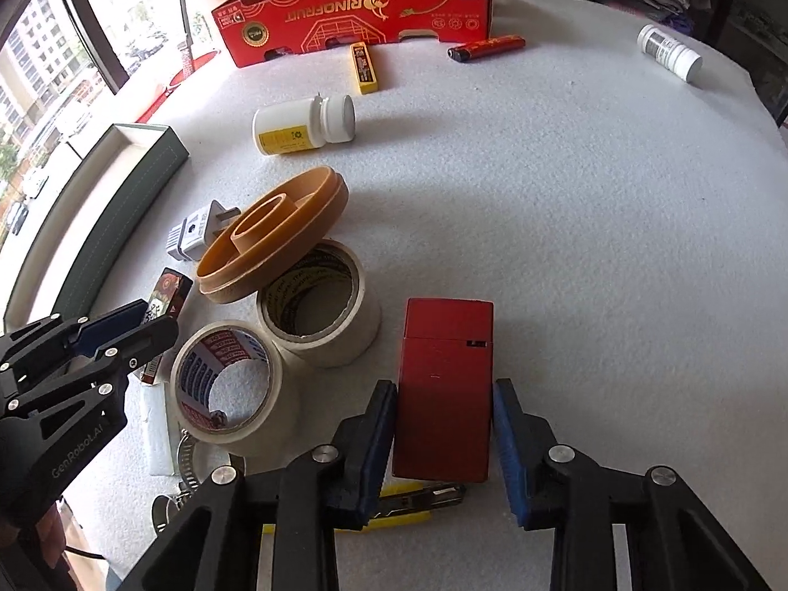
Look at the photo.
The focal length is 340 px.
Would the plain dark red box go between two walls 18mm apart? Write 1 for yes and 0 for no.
0

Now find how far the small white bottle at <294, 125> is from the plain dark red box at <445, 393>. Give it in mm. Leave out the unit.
175

